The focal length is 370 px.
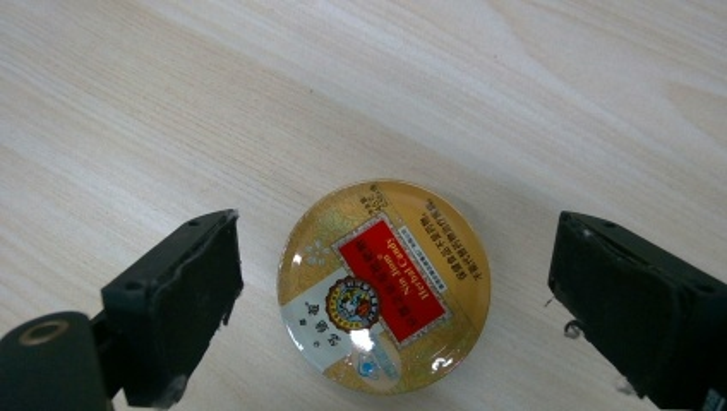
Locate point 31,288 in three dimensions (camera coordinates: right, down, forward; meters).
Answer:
(-0.136, 0.034, 0.152)

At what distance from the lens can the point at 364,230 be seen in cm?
12.6

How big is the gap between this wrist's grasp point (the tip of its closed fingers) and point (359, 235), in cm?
1.7

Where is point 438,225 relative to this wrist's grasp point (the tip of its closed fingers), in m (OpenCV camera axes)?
(0.016, -0.002, 0.012)

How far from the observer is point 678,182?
0.471ft

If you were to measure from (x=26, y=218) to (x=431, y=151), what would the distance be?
171 mm

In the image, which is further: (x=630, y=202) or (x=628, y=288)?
(x=630, y=202)

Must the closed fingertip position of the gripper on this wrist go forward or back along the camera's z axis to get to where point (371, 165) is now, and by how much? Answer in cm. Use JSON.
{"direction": "forward", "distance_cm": 3.7}

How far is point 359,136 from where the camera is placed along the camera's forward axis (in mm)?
151

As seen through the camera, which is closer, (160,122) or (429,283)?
(429,283)

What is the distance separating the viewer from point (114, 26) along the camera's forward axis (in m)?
0.159

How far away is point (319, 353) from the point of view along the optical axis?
12.3cm

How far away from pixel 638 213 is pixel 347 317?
0.119 meters

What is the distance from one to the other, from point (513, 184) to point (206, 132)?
12.6 cm

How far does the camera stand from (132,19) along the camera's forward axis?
6.26 inches

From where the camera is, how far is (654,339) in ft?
0.215

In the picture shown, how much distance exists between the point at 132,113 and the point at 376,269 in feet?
0.401

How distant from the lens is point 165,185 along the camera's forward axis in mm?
153

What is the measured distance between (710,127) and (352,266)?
0.149 metres

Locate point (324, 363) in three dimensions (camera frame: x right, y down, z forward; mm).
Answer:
(-12, 52, 123)

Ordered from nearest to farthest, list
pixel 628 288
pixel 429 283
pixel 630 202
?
pixel 628 288, pixel 429 283, pixel 630 202

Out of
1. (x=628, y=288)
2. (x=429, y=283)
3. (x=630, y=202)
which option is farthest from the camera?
(x=630, y=202)

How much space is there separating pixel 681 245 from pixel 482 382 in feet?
0.304

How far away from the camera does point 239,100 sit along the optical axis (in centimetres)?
15.4

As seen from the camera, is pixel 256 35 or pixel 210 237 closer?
pixel 210 237

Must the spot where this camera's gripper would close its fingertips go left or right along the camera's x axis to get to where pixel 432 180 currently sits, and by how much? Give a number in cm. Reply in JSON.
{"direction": "right", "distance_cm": 1.9}

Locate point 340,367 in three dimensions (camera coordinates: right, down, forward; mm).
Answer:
(-7, 53, 123)
